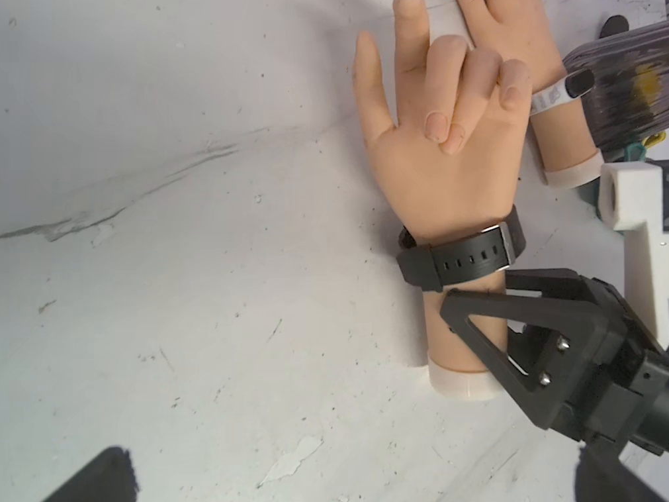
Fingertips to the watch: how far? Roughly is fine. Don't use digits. sixteen centimetres
